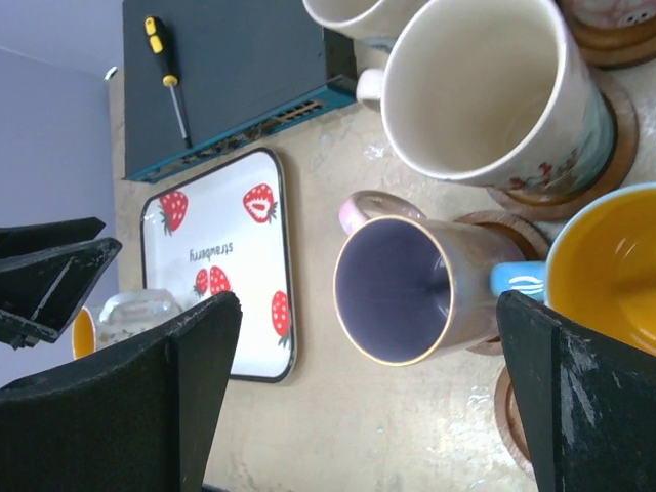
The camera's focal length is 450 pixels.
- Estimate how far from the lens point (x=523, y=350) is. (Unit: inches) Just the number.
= 4.8
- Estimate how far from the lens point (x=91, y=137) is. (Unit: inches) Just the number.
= 35.9
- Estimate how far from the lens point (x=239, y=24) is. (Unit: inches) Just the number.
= 20.1
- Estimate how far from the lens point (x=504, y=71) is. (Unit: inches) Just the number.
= 10.4
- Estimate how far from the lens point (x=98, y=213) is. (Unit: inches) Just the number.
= 34.9
